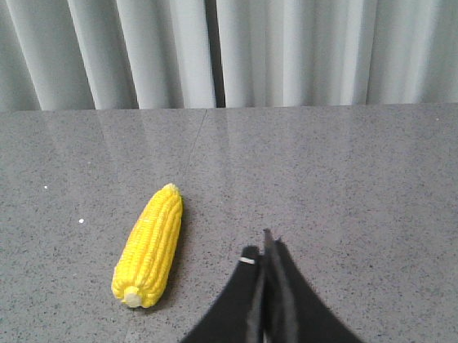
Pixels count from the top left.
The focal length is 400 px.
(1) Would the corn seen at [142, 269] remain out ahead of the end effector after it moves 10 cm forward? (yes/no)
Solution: yes
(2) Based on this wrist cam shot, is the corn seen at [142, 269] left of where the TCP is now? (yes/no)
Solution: yes
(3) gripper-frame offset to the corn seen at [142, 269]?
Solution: left: 11.2 cm, down: 15.0 cm, forward: 21.7 cm
